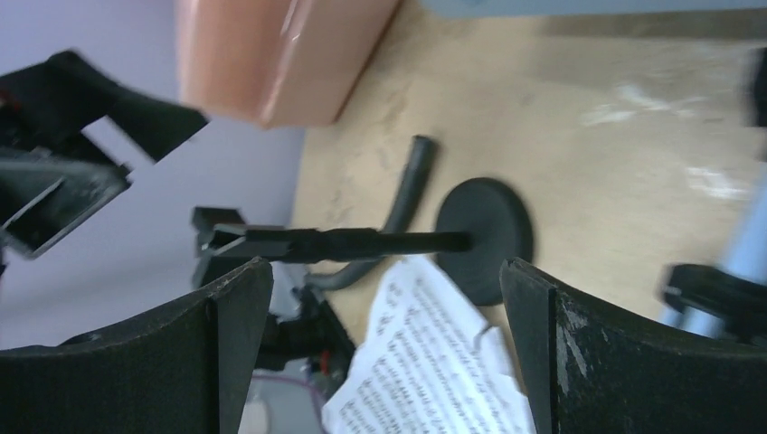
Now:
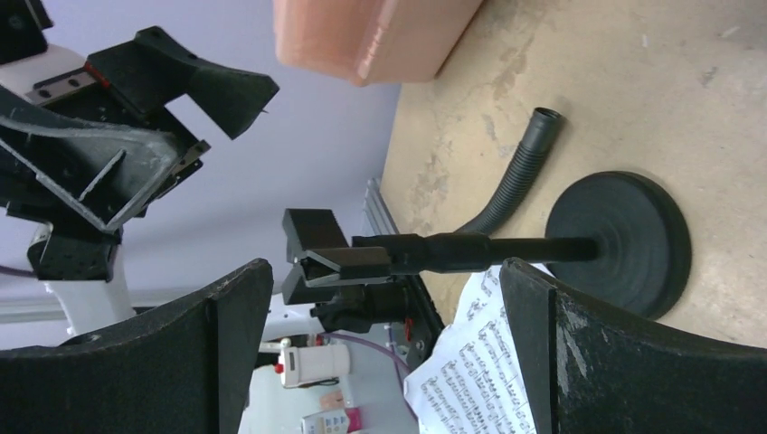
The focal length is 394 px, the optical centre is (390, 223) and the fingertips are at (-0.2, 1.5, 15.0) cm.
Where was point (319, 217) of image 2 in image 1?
[226, 213]
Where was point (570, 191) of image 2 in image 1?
[448, 196]
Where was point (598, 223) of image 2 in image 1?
[470, 219]
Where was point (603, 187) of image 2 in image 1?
[469, 189]
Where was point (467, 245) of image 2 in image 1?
[360, 236]
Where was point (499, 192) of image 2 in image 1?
[395, 207]
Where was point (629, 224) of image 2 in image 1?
[490, 214]
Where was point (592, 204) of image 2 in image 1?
[464, 204]
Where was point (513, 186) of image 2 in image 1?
[405, 202]
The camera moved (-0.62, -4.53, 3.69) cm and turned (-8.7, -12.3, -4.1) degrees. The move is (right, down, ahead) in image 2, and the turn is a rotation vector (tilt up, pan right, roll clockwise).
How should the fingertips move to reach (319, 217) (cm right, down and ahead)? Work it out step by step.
In image 1: (226, 213)
Lens distortion: small
Without the rotation = (226, 213) rotated by (8.7, 12.3, 4.1) degrees = (320, 146)
Disparity in y = 146 - 217 = -71 px
Pixels from centre = 146 - 223 = -77 px
Depth = (focal length · move down - pixels from centre · move ahead) / disparity = (394 · (-4.53) - (-77) · 3.69) / (-71) = (-1784.82 - (-284.13)) / (-71) = -1500.69 / (-71) = 21.1 cm
Right of the camera = (x - centre x) · depth / focal length = (319 - 390) · 21.1 / 394 = -3.8 cm
Down from the camera = (y - centre y) · depth / focal length = (217 - 223) · 21.1 / 394 = -0.3 cm
Offset = (right, down, depth) - fingertips = (-3.8, -0.3, 21.1) - (-0.2, 1.5, 15.0) = (-3.6, -1.8, 6.1) cm
Between the fingers? no
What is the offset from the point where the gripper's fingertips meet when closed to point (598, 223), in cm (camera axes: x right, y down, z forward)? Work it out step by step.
In image 1: (470, 219)
Lens distortion: small
Without the rotation = (470, 219) rotated by (8.7, 12.3, 4.1) degrees = (568, 165)
Disparity in y = 165 - 223 = -58 px
Pixels from centre = 165 - 223 = -58 px
Depth = (focal length · move down - pixels from centre · move ahead) / disparity = (394 · (-4.53) - (-58) · 3.69) / (-58) = (-1784.82 - (-214.02)) / (-58) = -1570.8 / (-58) = 27.1 cm
Right of the camera = (x - centre x) · depth / focal length = (598 - 390) · 27.1 / 394 = 14.3 cm
Down from the camera = (y - centre y) · depth / focal length = (223 - 223) · 27.1 / 394 = 0.0 cm
Offset = (right, down, depth) - fingertips = (14.3, 0.0, 27.1) - (-0.2, 1.5, 15.0) = (14.5, -1.5, 12.1) cm
Between the fingers? no
